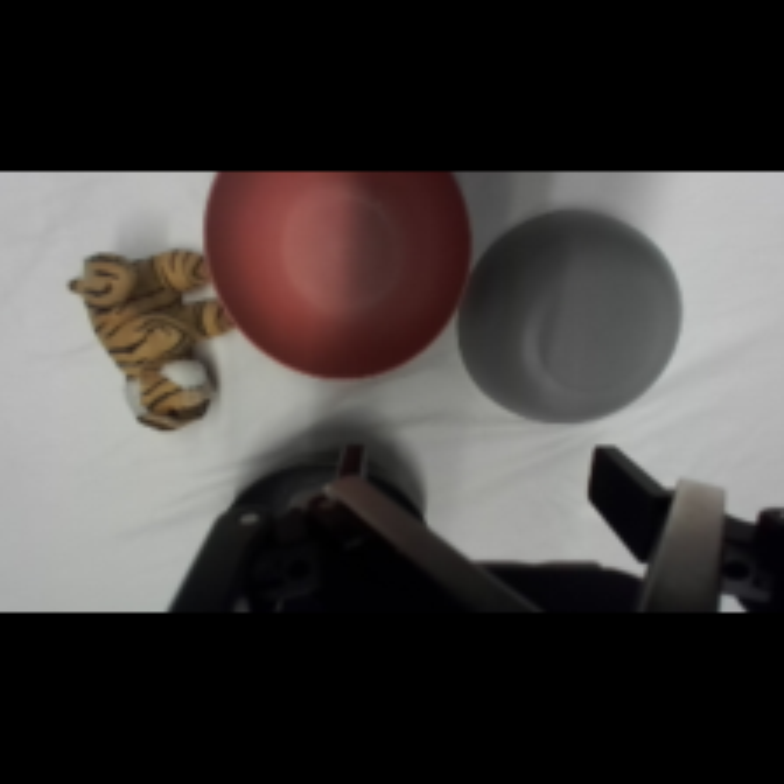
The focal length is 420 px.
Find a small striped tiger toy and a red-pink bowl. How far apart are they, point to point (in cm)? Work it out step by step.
Small striped tiger toy: at (148, 337), depth ~ 28.5 cm
Red-pink bowl: at (337, 264), depth ~ 33.1 cm
Gap across the image ~ 13.7 cm
Depth gap = 33.1 - 28.5 = 4.6 cm
Distance = sqrt(gap across the image**2 + depth gap**2) = sqrt(13.7**2 + 4.6**2) = 14.5 cm
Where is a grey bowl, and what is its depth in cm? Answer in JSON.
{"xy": [568, 316], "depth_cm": 29.1}
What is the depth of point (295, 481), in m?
0.38
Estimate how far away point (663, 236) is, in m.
0.34
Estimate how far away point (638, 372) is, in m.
0.30
